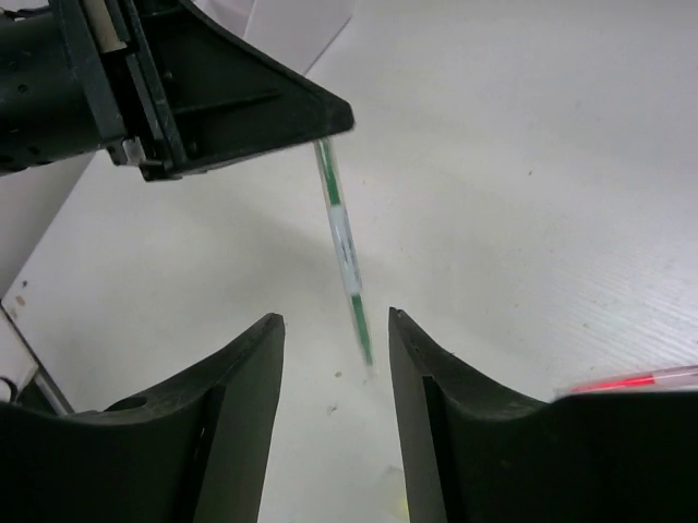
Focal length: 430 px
The camera depth at the point at (577, 272) is 0.292 meters.
Seen from the camera, the point at (527, 56) lies at a depth of 0.362 meters.
The estimated depth of the point at (568, 375) from the camera is 0.274 meters.
The camera depth at the point at (229, 182) is 0.480 meters.
Of the point at (89, 233) and the point at (289, 226), nearest the camera position is the point at (289, 226).
Seen from the camera, the point at (208, 100) lies at a depth of 0.184 meters.
